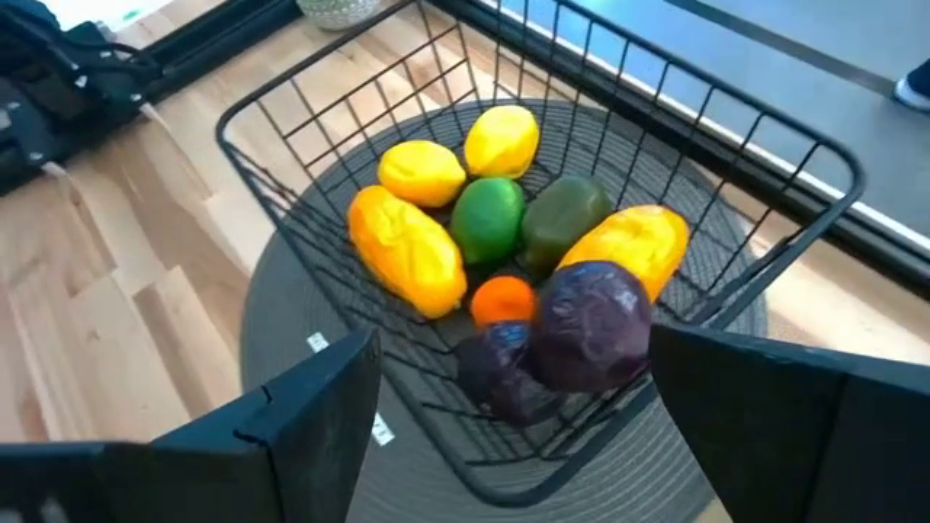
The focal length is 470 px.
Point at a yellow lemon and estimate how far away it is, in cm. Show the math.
Pixel: (502, 143)
Opposite edges: (465, 142), (538, 142)
Apparent size = 538 - 465 = 73 px
True size ≈ 5.7 cm
Depth = focal length × true size / apparent size = 470 × 5.7 / 73 = 36.7 cm
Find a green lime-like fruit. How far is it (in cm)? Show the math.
Pixel: (488, 205)
Opposite edges: (487, 179), (487, 262)
Apparent size = 262 - 179 = 83 px
True size ≈ 5.8 cm
Depth = focal length × true size / apparent size = 470 × 5.8 / 83 = 32.8 cm
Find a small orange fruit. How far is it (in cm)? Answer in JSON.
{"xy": [504, 297], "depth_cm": 30.2}
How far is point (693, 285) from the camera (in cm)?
32.4
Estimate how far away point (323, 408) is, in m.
0.074
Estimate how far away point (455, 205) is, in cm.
33.8
